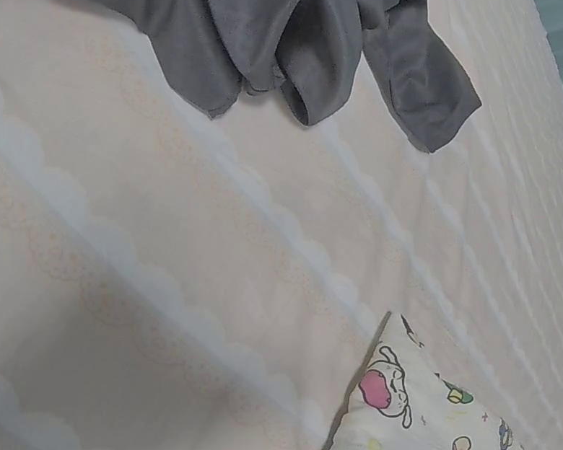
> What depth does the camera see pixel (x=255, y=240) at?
8.3in.
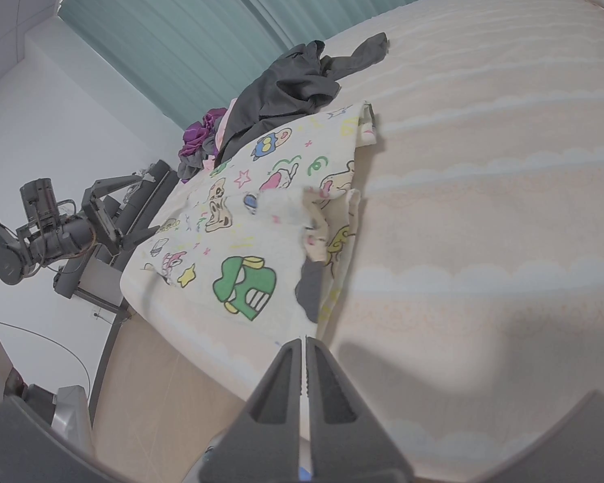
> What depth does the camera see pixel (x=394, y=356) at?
3.5in.
